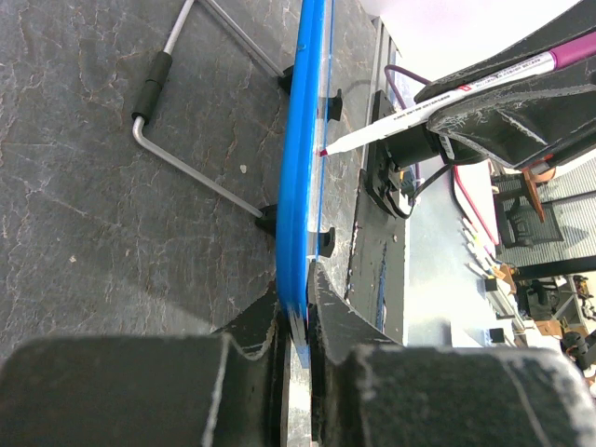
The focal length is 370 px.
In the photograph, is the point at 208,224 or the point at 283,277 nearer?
the point at 283,277

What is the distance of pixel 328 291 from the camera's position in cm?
12.7

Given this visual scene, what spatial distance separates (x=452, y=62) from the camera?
74.3 centimetres

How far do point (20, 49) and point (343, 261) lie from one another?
28.0 centimetres

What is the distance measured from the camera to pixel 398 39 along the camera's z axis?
27.68 inches

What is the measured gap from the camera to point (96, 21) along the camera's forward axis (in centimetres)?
20.6

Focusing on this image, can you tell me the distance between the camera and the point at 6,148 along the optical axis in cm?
15.7

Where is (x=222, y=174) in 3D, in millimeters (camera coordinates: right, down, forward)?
(-57, -35, 256)

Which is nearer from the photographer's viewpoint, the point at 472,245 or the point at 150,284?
the point at 150,284

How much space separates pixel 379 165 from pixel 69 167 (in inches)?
13.97

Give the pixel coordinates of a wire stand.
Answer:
(179, 164)

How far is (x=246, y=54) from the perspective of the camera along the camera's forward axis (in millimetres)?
312

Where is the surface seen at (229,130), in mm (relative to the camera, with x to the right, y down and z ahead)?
(-56, -70, 273)

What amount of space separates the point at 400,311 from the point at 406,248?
0.097 m

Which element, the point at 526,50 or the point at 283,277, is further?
the point at 526,50

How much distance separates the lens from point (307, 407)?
26.8 cm

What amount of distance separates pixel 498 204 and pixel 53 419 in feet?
15.196

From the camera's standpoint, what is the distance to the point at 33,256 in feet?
0.510
